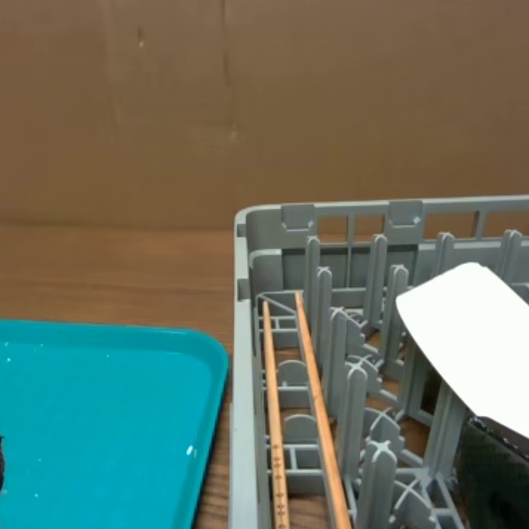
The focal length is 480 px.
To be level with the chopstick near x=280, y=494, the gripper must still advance 0.106 m.
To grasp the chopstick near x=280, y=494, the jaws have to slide right.
